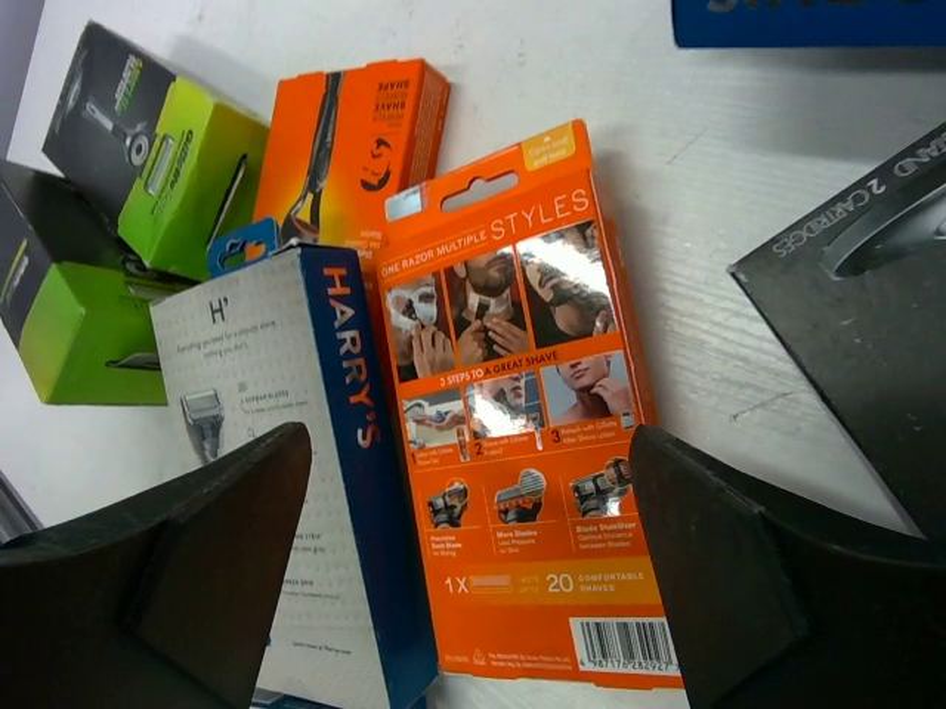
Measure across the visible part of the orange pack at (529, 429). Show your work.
Physical size ~ 19.7 cm
Edges: (485, 158), (570, 679)
Size in pixels = sqrt((570 - 485)**2 + (679 - 158)**2) = 528 px
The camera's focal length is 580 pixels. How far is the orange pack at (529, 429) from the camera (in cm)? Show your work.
Depth = focal length * physical size / size in pixels = 580 * 19.7 / 528 = 21.6 cm
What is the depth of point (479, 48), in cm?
27.5
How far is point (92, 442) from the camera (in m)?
0.438
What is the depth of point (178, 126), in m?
0.313
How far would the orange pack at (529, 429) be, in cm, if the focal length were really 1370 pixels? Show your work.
Depth = focal length * physical size / size in pixels = 1370 * 19.7 / 528 = 51.1 cm
